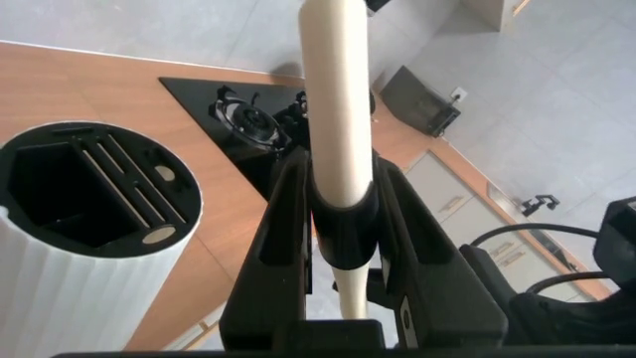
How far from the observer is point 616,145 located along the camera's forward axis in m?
1.64

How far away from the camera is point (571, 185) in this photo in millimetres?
1780

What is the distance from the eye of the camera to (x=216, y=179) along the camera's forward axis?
2.057ft

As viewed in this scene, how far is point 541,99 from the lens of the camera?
70.87 inches

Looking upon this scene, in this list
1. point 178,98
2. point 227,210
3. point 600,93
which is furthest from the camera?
point 600,93

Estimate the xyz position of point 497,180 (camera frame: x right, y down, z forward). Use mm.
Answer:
(1113, -18, 1959)

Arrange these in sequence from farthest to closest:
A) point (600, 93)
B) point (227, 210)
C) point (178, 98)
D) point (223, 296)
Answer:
point (600, 93) → point (178, 98) → point (227, 210) → point (223, 296)

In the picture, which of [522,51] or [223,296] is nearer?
[223,296]

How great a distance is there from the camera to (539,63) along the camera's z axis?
1753mm

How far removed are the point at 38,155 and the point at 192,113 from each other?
52.3 centimetres

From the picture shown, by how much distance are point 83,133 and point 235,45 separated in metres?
0.78

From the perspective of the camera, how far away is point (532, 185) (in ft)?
6.20

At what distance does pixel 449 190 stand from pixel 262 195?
137.4 cm

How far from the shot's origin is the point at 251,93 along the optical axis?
1005 millimetres

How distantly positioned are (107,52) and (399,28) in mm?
1395

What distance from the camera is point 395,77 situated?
2.01 m

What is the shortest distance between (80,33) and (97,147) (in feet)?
1.78

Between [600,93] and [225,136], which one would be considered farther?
[600,93]

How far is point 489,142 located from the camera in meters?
1.97

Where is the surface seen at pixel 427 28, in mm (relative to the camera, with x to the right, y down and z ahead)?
(656, -906, 1870)

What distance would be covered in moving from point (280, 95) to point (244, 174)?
50.9 centimetres

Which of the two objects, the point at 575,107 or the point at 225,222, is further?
the point at 575,107

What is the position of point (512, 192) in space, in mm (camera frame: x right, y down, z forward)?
(1187, 54, 1927)
